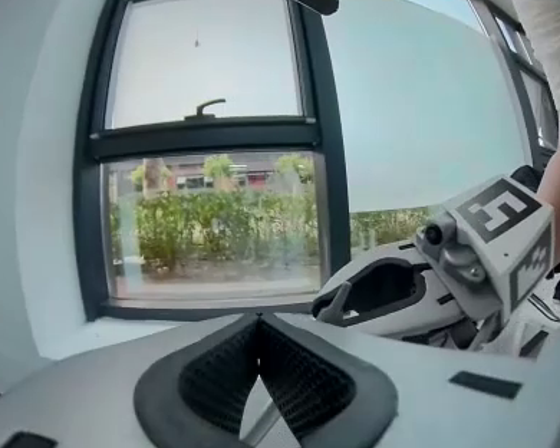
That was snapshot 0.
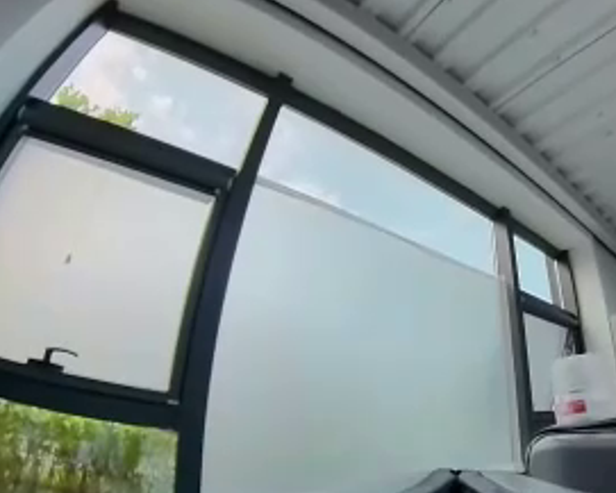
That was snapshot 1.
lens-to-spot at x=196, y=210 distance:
54.6 inches.
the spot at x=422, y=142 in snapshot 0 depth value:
34.9 inches.
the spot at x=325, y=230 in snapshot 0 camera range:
29.5 inches.
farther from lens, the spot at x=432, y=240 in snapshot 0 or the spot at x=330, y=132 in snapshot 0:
The spot at x=330, y=132 in snapshot 0.
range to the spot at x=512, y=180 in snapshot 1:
80.5 inches.
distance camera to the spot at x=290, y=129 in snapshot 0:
28.4 inches.
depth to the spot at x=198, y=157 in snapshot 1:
56.0 inches.
